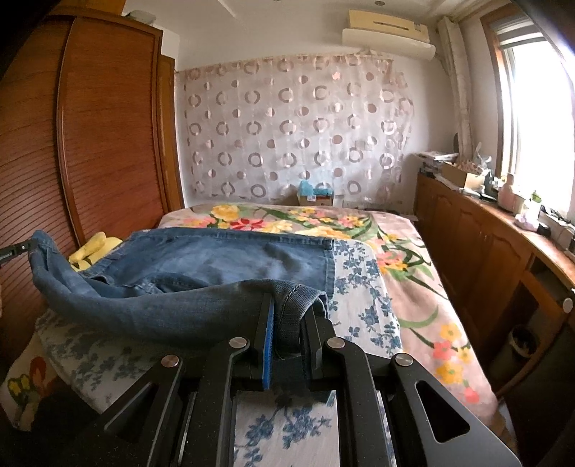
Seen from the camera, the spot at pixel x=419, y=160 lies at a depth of 1.68 m.
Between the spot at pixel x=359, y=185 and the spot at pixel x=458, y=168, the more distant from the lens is the spot at pixel x=359, y=185.
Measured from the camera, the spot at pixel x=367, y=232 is 1.06 m away.
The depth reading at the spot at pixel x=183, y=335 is 0.13 m.
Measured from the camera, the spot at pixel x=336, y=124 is 1.70 m away.
